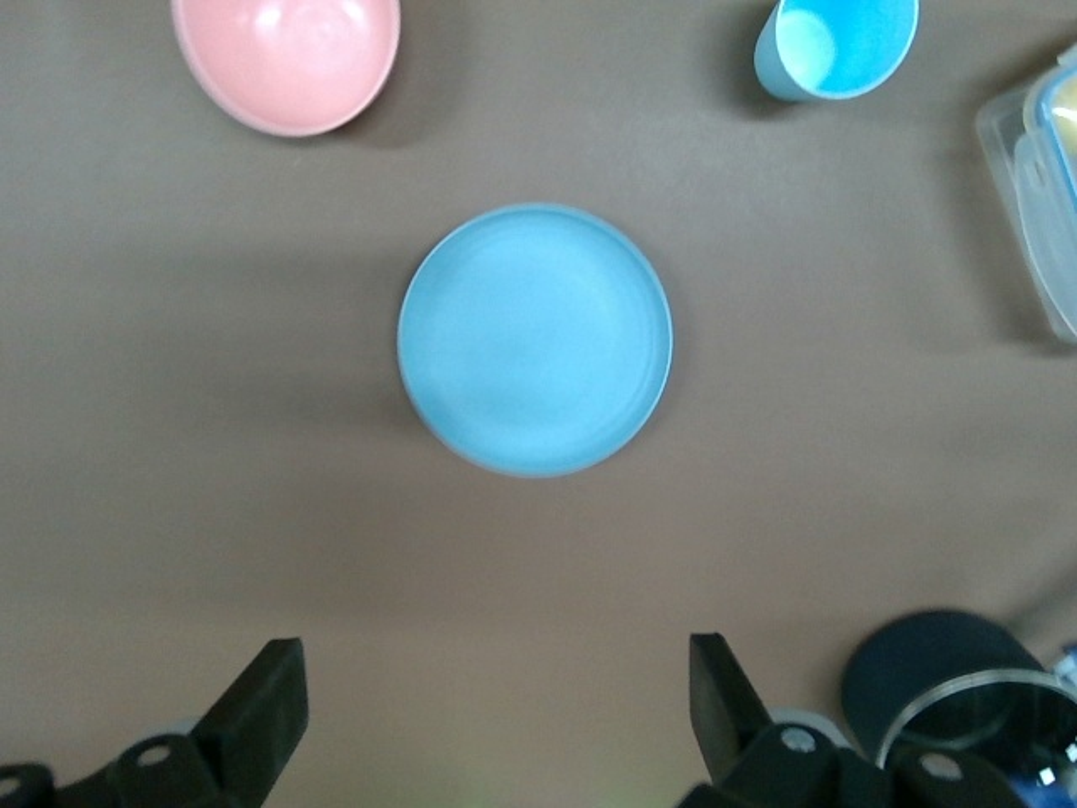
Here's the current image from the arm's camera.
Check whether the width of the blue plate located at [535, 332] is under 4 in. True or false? false
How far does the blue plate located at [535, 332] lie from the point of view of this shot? 19.4 in
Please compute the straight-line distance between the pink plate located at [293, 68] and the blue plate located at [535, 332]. 9.7 in
